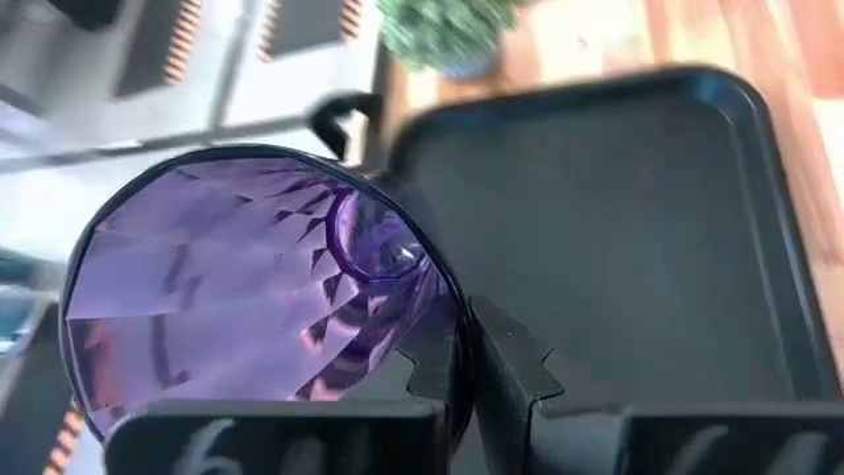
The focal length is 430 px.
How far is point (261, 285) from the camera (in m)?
0.14
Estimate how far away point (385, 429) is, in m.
0.04
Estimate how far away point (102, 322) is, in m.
0.11
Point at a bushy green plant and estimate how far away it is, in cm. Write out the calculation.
Location: (438, 32)
Endpoints: (383, 34), (499, 34)
Apparent span = 499 - 383 = 116 px
Physical span ≈ 11.6 cm
Distance from the camera = focal length × physical span / apparent span = 430 × 11.6 / 116 = 43.0 cm
